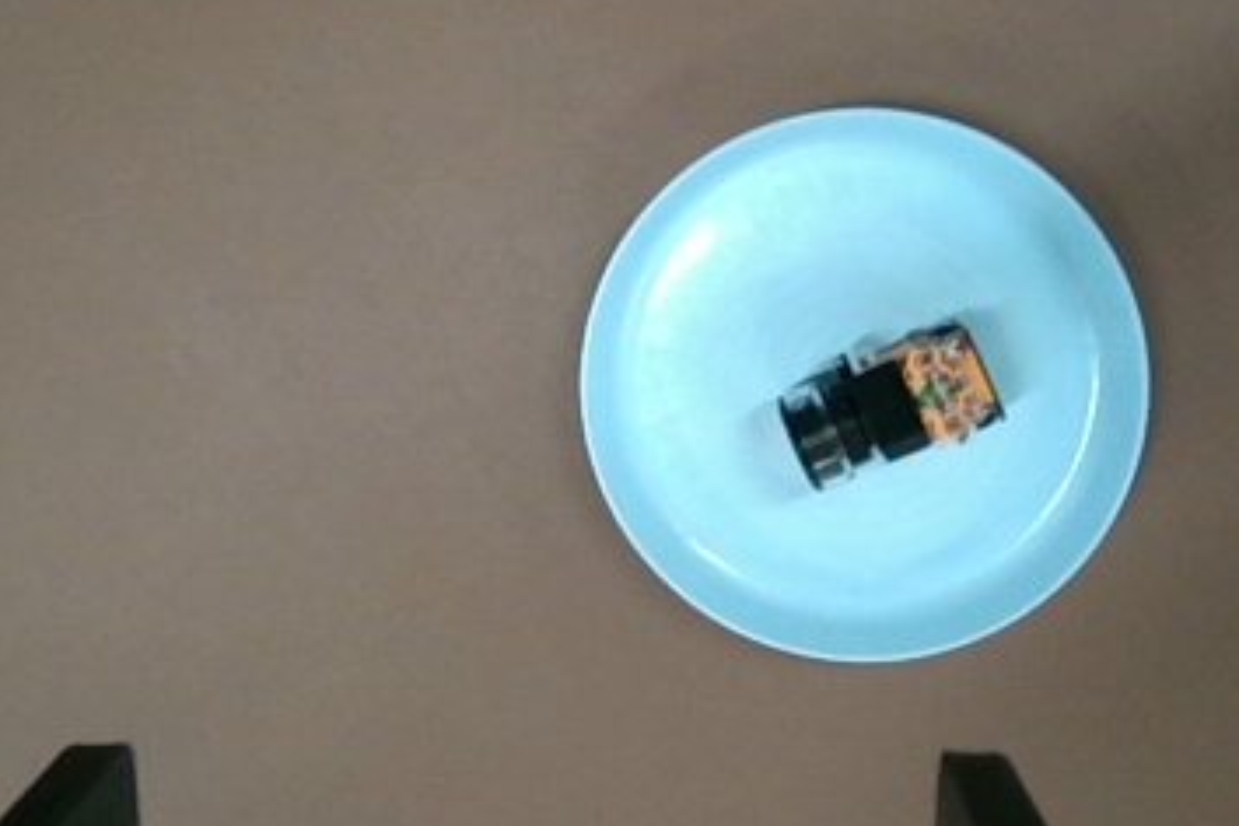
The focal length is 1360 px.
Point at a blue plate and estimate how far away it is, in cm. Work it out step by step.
Pixel: (834, 229)
Opposite edges: (582, 385), (1146, 385)
Size in pixels = 1146 - 582 = 564 px
Real size ≈ 18.5 cm
Distance from the camera = focal length × real size / size in pixels = 1360 × 18.5 / 564 = 44.6 cm
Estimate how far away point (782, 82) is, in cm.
45.8
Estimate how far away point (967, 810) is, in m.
0.137
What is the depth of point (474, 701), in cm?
50.1
